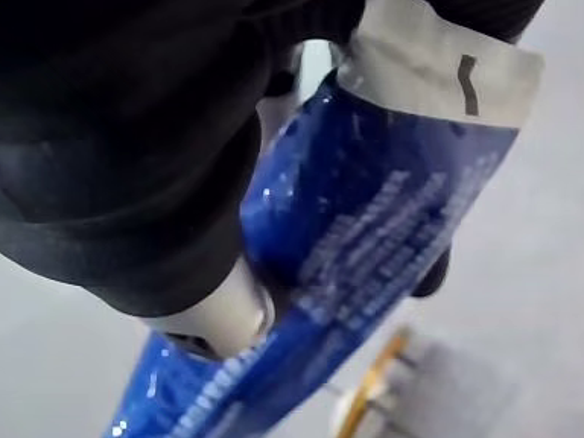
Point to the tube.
(298, 304)
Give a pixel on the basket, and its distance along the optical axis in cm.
basket not found
